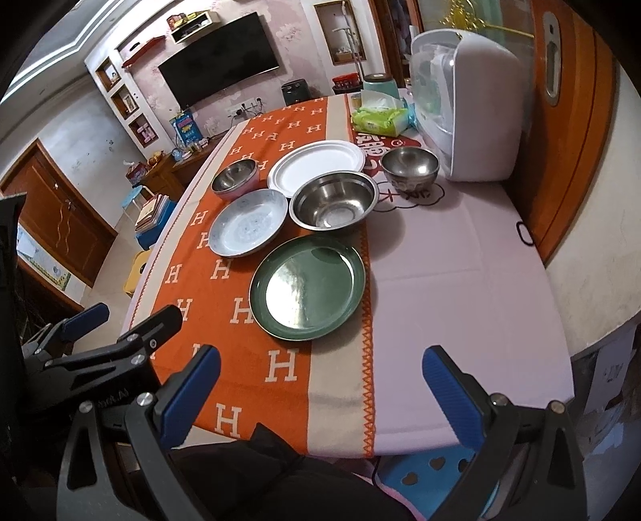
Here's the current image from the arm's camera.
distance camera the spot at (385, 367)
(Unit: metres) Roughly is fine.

~0.27 m

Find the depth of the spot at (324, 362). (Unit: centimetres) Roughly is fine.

~29 cm

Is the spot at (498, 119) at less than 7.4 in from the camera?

No

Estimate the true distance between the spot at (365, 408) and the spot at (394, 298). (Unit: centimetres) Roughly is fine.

~15 cm

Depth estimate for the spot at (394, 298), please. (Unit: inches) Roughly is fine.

~12 in

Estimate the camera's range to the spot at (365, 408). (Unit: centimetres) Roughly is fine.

~25 cm

